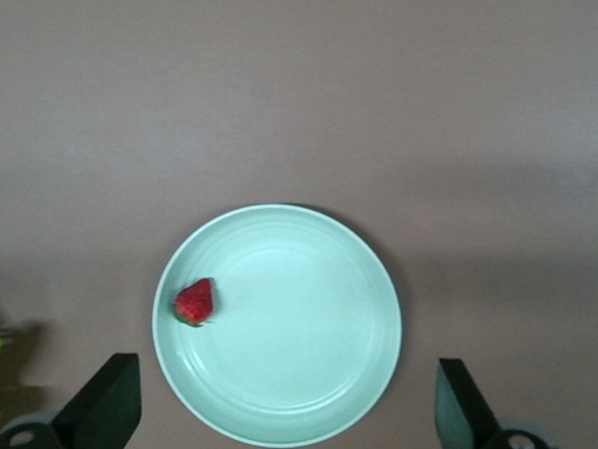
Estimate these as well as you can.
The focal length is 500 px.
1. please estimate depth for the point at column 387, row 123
roughly 0.400 meters
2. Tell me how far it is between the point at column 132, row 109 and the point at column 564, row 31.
roughly 0.354 meters
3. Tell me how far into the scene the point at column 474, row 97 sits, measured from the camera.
roughly 0.390 meters
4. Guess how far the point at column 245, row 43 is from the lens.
roughly 0.404 meters
